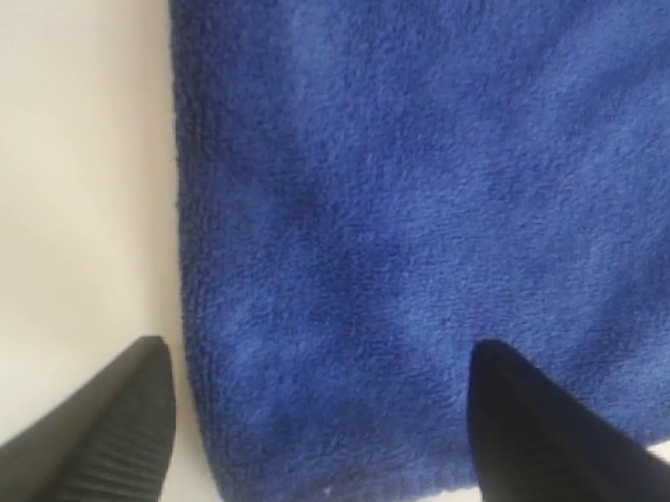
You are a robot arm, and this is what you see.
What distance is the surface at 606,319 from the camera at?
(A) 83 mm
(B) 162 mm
(B)
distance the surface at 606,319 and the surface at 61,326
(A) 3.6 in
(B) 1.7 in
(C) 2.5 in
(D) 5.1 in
(D)
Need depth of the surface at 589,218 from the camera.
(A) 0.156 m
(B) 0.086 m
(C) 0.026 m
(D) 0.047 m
(A)
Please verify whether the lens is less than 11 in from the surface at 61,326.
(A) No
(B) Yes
(B)
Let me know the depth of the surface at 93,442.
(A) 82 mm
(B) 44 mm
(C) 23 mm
(A)
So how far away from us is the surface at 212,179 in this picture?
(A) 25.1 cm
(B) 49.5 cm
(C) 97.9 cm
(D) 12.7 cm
(D)
